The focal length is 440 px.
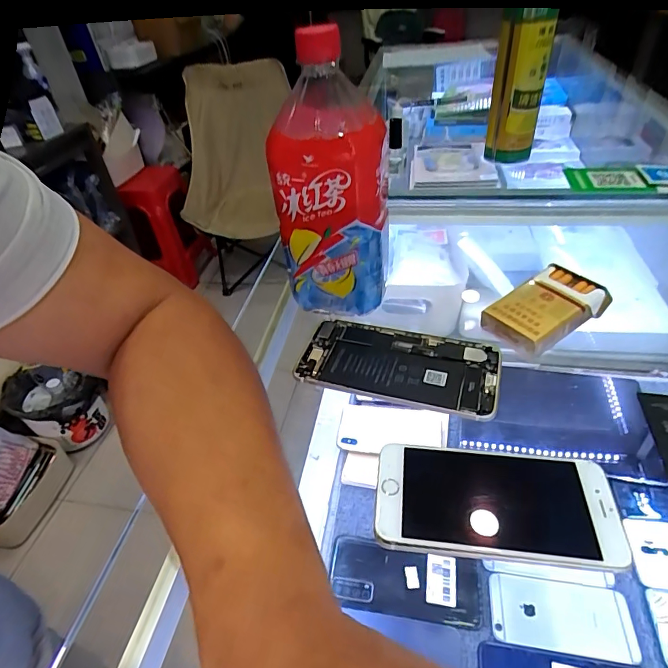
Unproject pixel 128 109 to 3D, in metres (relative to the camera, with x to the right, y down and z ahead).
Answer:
(-0.863, -0.943, 1.871)

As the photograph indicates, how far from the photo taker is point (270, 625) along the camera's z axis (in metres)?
0.17

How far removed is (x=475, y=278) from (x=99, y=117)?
1674 millimetres

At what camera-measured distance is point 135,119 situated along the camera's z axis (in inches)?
74.41

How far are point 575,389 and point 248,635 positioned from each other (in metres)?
0.65

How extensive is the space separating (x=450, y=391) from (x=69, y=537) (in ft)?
4.34

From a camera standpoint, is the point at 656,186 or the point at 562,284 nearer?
the point at 562,284

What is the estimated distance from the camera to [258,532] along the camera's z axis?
20.1cm

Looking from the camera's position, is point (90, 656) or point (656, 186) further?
point (90, 656)

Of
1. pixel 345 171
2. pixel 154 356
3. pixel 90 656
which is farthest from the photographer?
pixel 90 656

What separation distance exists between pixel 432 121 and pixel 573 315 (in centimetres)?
122.8

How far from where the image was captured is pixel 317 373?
0.36 metres

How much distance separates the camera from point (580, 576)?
0.47 metres

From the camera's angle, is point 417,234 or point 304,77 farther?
point 417,234

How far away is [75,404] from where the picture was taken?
4.234 feet

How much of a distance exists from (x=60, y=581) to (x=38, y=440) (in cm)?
40.7

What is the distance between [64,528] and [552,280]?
4.614 feet

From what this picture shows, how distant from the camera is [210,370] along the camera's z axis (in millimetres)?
277

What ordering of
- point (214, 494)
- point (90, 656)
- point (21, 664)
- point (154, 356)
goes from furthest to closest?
1. point (90, 656)
2. point (21, 664)
3. point (154, 356)
4. point (214, 494)

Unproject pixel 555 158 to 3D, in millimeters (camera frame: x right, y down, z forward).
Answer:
(573, -452, 1148)

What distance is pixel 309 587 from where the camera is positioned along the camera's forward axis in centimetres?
19.4

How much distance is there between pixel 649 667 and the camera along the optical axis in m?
0.42

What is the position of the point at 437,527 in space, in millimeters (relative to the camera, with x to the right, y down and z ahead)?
(58, 108, 249)
